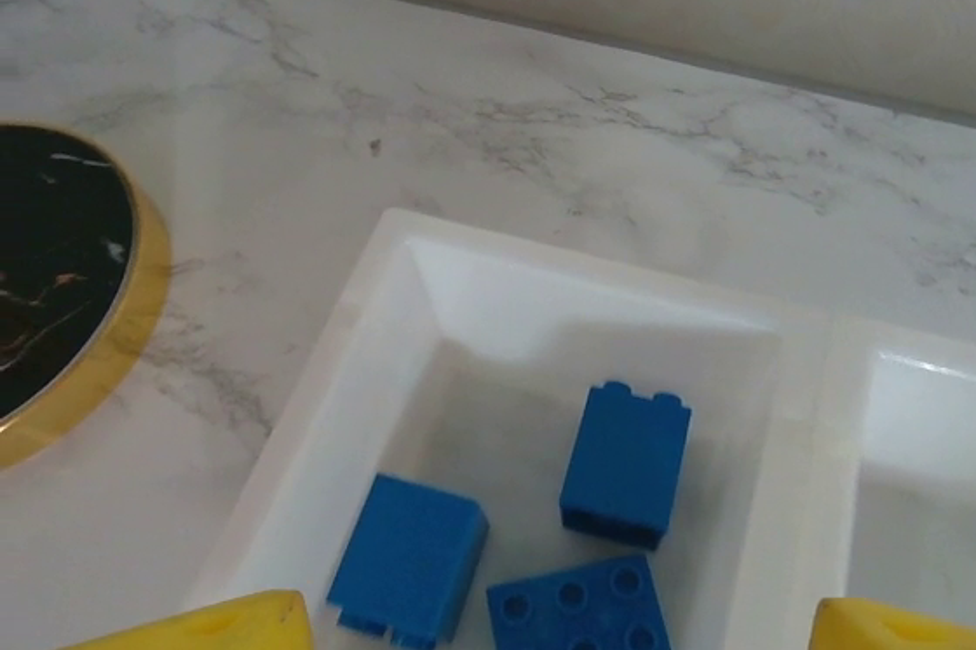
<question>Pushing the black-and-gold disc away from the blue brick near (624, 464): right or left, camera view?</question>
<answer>left</answer>
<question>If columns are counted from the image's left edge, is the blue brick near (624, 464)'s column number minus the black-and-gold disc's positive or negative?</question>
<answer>positive</answer>
